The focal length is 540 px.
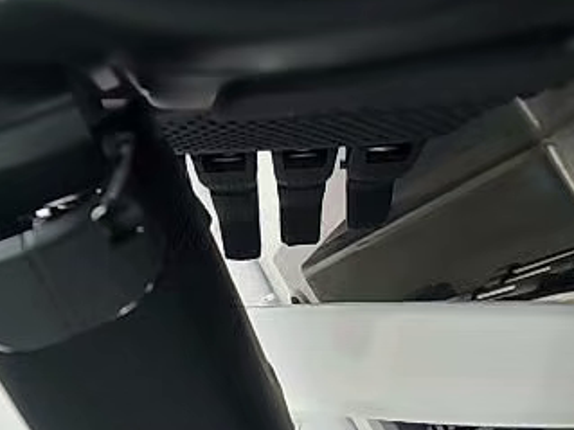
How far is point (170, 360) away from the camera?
0.220ft

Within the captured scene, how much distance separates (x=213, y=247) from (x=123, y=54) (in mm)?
30

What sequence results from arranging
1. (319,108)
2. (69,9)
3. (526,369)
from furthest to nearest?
(526,369), (319,108), (69,9)

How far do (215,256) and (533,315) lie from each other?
109mm

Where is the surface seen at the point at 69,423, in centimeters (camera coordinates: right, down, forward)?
(-2.9, 2.8, 6.6)

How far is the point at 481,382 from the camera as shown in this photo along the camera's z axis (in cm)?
15.2

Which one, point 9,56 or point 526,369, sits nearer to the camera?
point 9,56

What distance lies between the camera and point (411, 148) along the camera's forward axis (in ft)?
0.421

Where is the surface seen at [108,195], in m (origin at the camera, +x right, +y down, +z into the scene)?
(-0.021, -0.002, 0.062)

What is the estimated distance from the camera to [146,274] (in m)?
0.064

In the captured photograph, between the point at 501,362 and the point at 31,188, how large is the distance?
0.133 m

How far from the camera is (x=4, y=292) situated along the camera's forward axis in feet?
0.192

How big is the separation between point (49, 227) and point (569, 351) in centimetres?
14.1

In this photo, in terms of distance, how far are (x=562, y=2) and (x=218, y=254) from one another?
0.154 feet

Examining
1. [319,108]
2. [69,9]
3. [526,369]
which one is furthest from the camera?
[526,369]

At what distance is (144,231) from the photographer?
6.4 centimetres

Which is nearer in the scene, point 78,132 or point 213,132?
point 78,132

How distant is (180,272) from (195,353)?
1.1 cm

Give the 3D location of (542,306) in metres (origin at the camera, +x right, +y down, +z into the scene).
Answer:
(0.068, 0.025, 0.151)

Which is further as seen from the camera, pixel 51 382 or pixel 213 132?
pixel 213 132

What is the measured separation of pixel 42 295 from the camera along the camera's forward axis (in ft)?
0.195

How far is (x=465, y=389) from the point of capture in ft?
0.503

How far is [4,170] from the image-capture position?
6.0 cm
